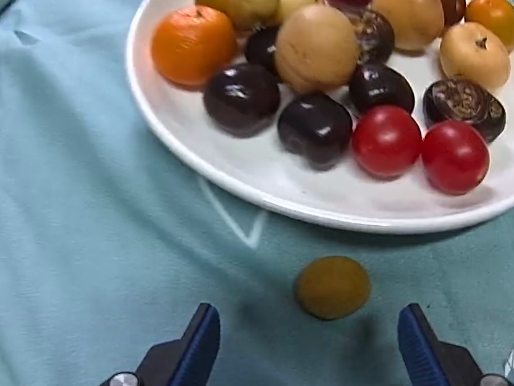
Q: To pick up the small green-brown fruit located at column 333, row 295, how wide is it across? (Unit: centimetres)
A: 2.9 cm
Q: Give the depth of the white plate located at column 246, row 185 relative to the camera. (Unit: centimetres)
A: 13.4 cm
